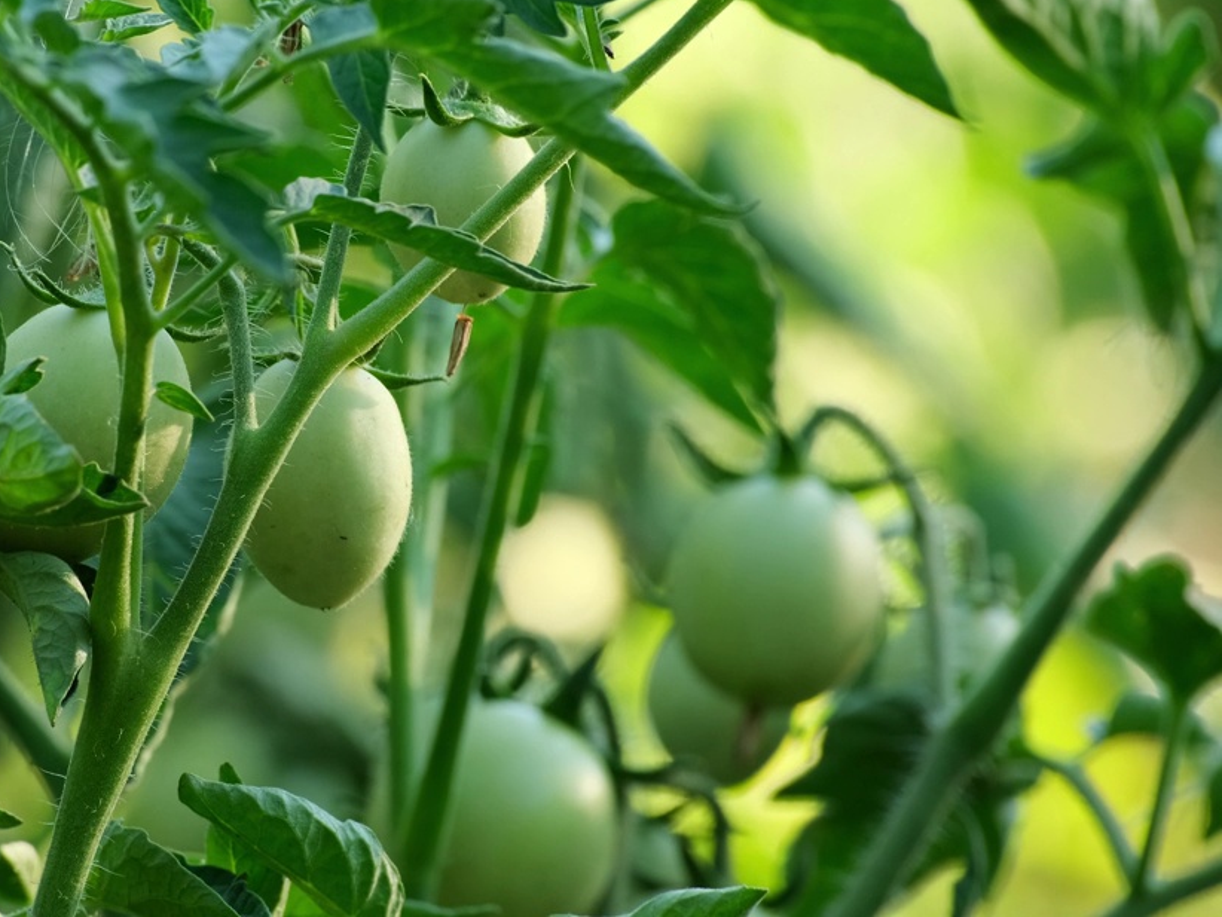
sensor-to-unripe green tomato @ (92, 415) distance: 59.1 cm.
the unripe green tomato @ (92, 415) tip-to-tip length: 4.8 cm.
